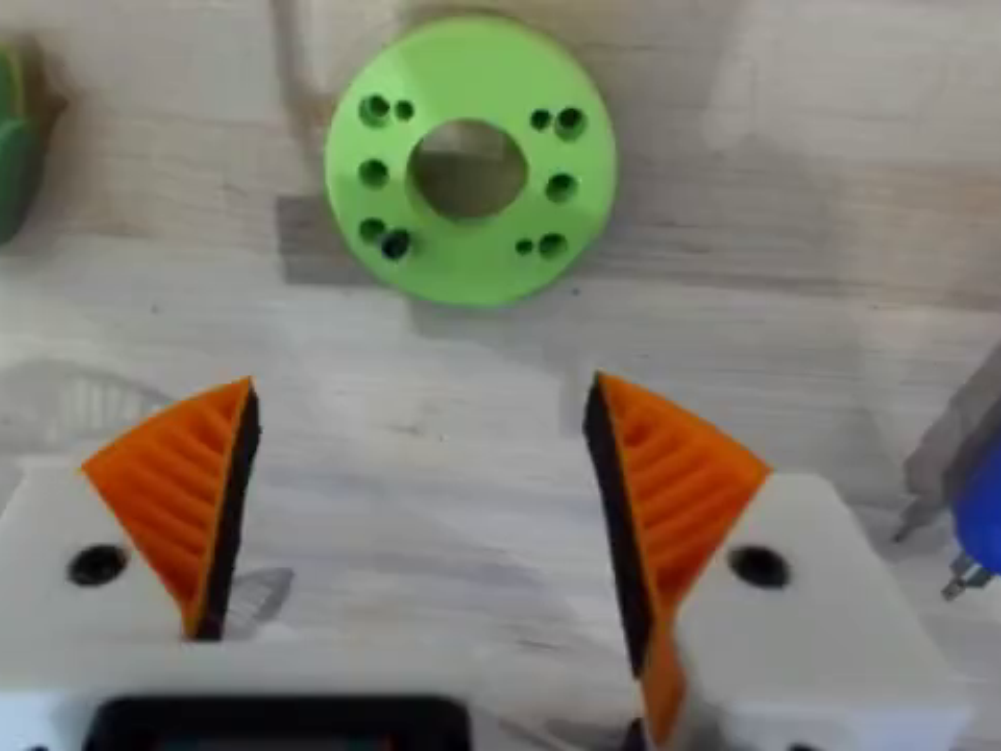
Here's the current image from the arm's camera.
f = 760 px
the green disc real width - 89 mm
